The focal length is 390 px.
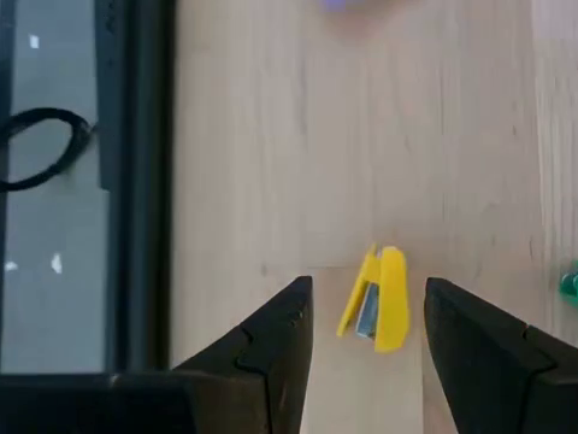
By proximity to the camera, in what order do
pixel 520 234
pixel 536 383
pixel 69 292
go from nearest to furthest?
pixel 536 383 → pixel 520 234 → pixel 69 292

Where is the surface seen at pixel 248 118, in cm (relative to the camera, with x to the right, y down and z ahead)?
(-1.7, -4.2, 17.2)

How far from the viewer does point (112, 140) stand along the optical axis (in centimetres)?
17.4

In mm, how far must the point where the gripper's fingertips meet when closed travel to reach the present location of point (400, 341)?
40

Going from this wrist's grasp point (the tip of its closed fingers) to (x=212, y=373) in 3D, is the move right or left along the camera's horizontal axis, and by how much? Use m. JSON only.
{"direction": "left", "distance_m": 0.033}

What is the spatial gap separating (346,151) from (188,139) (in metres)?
0.071

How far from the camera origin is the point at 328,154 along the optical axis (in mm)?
160

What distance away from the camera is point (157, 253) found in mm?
177

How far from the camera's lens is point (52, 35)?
0.207 m

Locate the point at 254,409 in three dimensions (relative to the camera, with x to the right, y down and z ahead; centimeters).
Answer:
(-0.5, 2.7, 5.6)

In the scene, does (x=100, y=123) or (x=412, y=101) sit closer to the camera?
(x=412, y=101)

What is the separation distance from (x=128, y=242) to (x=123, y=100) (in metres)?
0.061

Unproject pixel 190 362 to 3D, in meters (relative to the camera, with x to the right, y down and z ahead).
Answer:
(-0.016, 0.023, 0.064)

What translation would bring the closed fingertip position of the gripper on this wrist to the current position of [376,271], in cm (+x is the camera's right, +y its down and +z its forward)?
(1.0, -0.1, 2.9)

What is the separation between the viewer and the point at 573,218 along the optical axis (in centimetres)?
13.2

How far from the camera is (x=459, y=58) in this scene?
0.148 metres

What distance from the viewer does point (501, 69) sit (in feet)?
0.468

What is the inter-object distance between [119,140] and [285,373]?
0.138 metres

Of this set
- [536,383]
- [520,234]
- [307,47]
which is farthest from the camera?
[307,47]

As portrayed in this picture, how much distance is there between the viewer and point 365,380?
0.491ft

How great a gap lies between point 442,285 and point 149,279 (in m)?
0.126

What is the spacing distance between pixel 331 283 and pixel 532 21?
0.422 ft

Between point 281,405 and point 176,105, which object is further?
point 176,105

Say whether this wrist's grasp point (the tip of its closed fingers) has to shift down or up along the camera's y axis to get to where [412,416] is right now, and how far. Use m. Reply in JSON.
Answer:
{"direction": "down", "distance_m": 0.056}

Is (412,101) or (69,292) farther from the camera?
(69,292)

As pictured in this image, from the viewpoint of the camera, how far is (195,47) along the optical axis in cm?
18.1

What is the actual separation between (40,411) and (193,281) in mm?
137
